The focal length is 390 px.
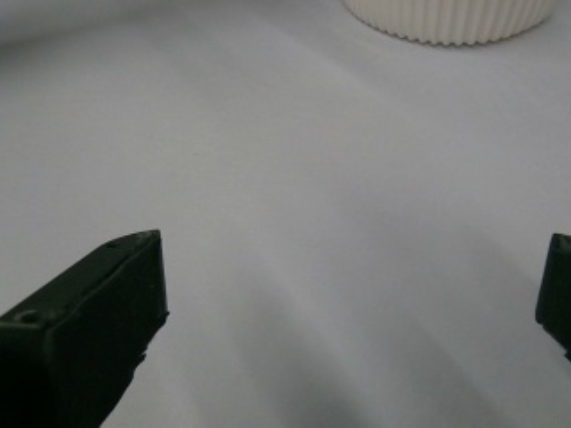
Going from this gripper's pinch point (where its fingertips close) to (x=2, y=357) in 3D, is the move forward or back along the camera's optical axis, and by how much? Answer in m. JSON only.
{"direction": "back", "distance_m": 0.055}

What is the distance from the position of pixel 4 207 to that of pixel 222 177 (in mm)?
113

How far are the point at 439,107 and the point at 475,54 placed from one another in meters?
0.055

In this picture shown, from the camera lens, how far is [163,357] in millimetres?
139

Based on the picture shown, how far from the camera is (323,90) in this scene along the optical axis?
0.725 ft

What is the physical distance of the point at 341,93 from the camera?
0.216 metres

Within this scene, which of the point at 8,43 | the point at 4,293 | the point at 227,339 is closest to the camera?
the point at 227,339

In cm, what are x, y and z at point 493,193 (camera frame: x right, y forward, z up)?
(8.7, 15.6, 0.9)

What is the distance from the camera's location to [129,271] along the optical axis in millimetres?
76

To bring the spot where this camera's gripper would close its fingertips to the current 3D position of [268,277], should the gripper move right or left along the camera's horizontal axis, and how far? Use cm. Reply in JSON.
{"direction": "left", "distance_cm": 2.3}

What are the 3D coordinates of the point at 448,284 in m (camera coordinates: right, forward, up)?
(0.059, 0.135, -0.025)

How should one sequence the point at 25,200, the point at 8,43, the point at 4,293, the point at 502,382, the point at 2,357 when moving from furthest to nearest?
the point at 8,43
the point at 25,200
the point at 4,293
the point at 502,382
the point at 2,357

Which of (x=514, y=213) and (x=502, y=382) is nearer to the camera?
(x=502, y=382)

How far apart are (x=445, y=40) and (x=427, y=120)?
67 mm

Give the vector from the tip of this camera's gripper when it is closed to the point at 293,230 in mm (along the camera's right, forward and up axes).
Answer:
(-13, 51, -1)

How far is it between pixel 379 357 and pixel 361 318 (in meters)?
0.015

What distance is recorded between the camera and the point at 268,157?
0.635 ft

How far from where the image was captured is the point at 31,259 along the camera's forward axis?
179 millimetres

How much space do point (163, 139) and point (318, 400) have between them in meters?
0.158

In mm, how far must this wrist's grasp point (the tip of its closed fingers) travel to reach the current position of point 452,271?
54

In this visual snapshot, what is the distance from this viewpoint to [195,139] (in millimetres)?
212

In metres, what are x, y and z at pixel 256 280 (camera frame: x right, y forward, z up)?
(-0.011, 0.151, -0.026)

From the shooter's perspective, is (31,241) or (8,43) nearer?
(31,241)

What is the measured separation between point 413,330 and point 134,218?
0.429 ft

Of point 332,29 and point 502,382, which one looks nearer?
point 502,382

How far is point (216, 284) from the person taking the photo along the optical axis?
15.3 centimetres

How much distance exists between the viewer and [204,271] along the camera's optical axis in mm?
158
